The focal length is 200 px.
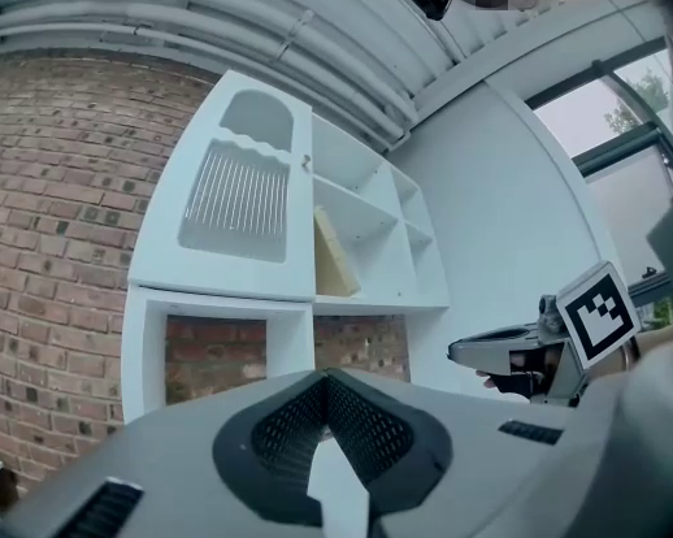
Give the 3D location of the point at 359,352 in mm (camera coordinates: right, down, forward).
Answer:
(102, 371, 825)

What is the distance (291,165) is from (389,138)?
128.5 centimetres

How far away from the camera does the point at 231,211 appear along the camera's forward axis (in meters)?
0.314

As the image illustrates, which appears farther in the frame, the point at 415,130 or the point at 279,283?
the point at 415,130

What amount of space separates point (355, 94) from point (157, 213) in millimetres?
1306

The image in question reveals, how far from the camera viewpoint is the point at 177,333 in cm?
43.0

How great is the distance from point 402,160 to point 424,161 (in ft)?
0.690

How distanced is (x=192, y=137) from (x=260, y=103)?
259mm

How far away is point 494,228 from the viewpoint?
917mm

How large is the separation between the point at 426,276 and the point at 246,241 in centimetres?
81.2

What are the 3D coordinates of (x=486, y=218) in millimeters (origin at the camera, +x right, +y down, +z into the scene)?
(856, -286, 952)

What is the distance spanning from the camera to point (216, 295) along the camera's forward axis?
0.267 meters

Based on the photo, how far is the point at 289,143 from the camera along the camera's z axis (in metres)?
0.446

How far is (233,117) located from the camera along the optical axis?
14.22 inches

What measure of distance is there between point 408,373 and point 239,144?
49.14 inches

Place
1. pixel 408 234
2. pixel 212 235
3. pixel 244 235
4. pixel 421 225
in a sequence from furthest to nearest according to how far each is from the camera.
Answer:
pixel 421 225, pixel 408 234, pixel 244 235, pixel 212 235

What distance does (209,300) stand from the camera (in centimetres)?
25.9

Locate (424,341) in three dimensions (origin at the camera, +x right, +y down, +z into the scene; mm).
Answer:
(422, 345, 868)

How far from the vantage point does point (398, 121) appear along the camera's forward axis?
1268 mm

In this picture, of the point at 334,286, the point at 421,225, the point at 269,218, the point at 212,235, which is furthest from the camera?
the point at 421,225

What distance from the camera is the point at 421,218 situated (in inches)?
37.18

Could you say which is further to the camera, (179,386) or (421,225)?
(421,225)
